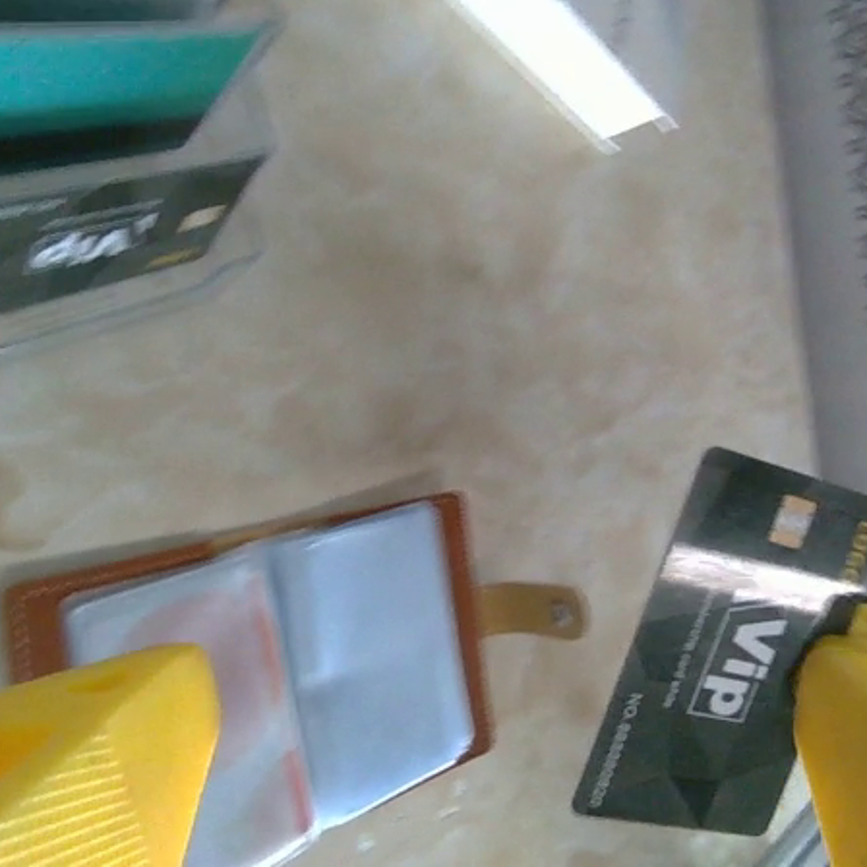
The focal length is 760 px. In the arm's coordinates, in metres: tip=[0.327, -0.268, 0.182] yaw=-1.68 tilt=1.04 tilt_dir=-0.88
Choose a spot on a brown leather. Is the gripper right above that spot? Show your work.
Brown leather: pixel (33, 604)
Spot straight below the gripper: (36, 621)
Offset right in the picture ≈ 0.000 m
Offset up in the picture ≈ 0.004 m
Picture right, in the arm's axes = (cos(yaw), sin(yaw)) = (cos(-1.68), sin(-1.68)) = (-0.109, -0.994)
Picture up, in the arm's axes = (-sin(yaw), cos(yaw)) = (0.994, -0.109)
Move = offset right × picture right + offset up × picture up = 0.000 × (-0.109, -0.994) + 0.004 × (0.994, -0.109) = (0.004, 0.000) m
New position = tip + move = (0.327, -0.268) + (0.004, 0.000) = (0.331, -0.268) m
Length of the move = √(0.004² + 0.000²) = 0.004 m
Lined up (within 0.02 m)? 0.004 < 0.02, so yes
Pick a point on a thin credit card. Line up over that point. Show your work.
Thin credit card: pixel (695, 751)
Spot straight below the gripper: (36, 621)
Offset right in the picture ≈ 0.089 m
Offset up in the picture ≈ -0.025 m
Picture right, in the arm's axes = (cos(yaw), sin(yaw)) = (cos(-1.68), sin(-1.68)) = (-0.109, -0.994)
Picture up, in the arm's axes = (-sin(yaw), cos(yaw)) = (0.994, -0.109)
Move = offset right × picture right + offset up × picture up = 0.089 × (-0.109, -0.994) + (-0.025) × (0.994, -0.109) = (-0.035, -0.086) m
New position = tip + move = (0.327, -0.268) + (-0.035, -0.086) = (0.292, -0.354) m
Length of the move = √((-0.035)² + (-0.086)²) = 0.093 m
Lined up before the move (within 0.02 m)? 0.093 ≥ 0.02, so no
